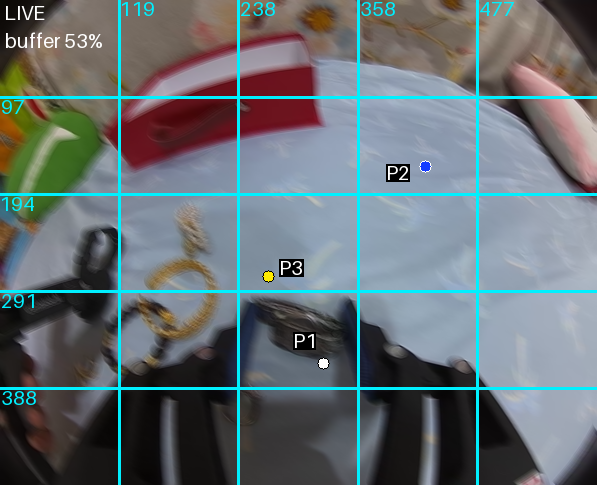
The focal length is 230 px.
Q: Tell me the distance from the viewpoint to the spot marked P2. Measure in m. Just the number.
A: 0.205
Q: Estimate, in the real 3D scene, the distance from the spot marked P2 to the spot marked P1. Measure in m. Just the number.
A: 0.212
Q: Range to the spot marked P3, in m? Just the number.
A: 0.147
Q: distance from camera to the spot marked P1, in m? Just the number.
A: 0.110
